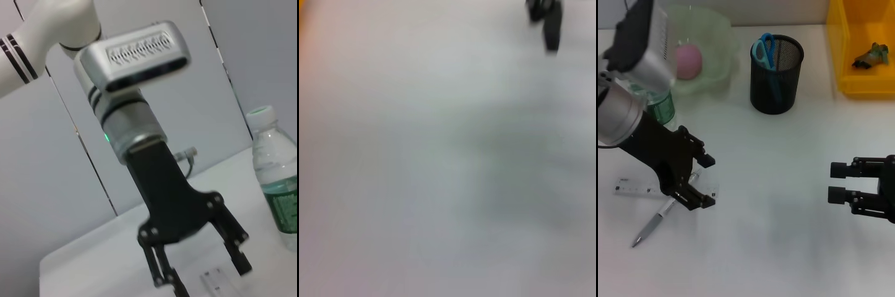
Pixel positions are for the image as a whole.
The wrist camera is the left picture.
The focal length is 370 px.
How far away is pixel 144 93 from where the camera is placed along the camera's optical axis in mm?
898

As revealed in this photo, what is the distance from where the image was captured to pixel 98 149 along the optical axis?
34.60 inches

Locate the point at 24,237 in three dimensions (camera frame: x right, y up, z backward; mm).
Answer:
(-277, -199, -849)

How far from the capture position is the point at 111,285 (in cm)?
57.2

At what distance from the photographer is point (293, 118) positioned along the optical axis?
79.4 cm

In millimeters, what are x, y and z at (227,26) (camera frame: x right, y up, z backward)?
(183, 280, -868)

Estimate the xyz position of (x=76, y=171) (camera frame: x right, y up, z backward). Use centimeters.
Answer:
(-16.7, -5.4, -87.0)

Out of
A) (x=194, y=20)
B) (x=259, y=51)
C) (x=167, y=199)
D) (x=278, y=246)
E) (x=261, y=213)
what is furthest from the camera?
(x=194, y=20)

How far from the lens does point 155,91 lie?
90.5 centimetres

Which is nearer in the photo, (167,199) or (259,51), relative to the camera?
(167,199)

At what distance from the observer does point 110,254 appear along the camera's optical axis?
690mm

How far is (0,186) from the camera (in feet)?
2.716

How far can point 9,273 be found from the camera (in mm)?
843

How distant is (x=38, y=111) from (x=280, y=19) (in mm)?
531

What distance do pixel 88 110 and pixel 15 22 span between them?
0.791ft

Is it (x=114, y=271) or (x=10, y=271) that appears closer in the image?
(x=114, y=271)

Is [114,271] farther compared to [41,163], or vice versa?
[41,163]

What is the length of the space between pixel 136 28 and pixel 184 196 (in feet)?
2.024

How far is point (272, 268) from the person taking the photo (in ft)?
1.461

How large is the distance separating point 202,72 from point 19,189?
51.6 centimetres

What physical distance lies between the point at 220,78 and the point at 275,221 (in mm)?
557

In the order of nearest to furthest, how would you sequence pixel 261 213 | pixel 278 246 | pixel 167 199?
pixel 167 199, pixel 278 246, pixel 261 213

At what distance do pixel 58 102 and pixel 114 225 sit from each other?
0.303 m
